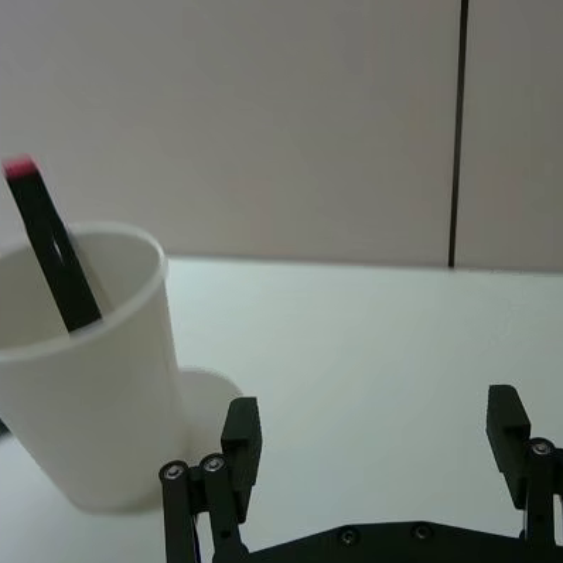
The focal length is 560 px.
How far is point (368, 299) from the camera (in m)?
0.401
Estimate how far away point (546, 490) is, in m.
0.139
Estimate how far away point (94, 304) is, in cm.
25.2
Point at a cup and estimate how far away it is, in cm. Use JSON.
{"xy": [88, 399], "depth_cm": 22.3}
